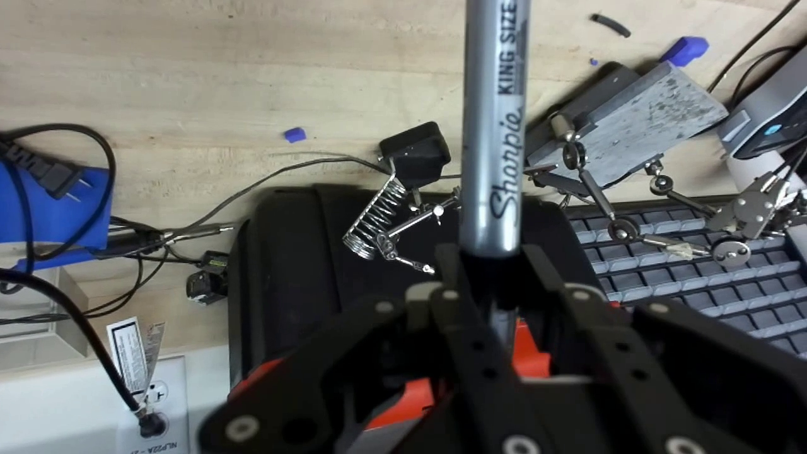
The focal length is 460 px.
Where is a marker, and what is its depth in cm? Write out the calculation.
Position in the image: (492, 126)
Endpoints: (463, 127), (524, 129)
Apparent size = √((524 − 463)² + (129 − 127)²) = 61 px
Physical size ≈ 2.0 cm
Distance from the camera = focal length × physical size / apparent size = 460 × 2.0 / 61 = 15.1 cm
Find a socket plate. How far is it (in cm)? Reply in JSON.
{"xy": [172, 410], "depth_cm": 58.6}
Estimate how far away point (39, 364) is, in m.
0.543
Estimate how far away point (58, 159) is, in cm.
33.4
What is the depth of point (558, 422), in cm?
8.5
